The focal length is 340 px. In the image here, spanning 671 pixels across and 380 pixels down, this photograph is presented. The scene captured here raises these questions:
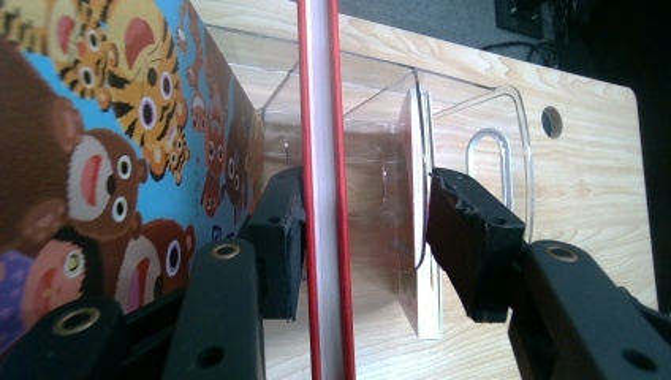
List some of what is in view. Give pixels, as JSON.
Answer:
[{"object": "thin red-covered picture book", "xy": [323, 190]}]

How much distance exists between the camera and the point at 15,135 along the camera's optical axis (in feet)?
0.17

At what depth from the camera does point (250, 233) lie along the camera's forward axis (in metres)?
0.08

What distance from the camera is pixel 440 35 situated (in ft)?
4.36

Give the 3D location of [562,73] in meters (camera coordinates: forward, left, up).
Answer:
(0.537, -0.358, 0.184)

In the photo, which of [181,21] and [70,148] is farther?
[181,21]

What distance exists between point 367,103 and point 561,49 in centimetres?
167.2

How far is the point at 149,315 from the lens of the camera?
0.205 ft

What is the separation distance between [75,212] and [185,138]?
61 mm

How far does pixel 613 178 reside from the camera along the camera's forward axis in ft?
1.87

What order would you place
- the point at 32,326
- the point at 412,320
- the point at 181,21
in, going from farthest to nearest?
1. the point at 412,320
2. the point at 181,21
3. the point at 32,326

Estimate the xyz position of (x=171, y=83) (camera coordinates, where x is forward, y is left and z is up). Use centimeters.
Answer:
(11.0, 5.3, 3.4)

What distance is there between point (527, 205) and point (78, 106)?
10.61 inches

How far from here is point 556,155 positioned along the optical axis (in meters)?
0.51

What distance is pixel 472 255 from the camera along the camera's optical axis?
84 millimetres

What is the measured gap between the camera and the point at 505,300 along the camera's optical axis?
8.3cm

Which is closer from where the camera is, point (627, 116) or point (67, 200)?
point (67, 200)

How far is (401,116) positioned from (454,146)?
159mm
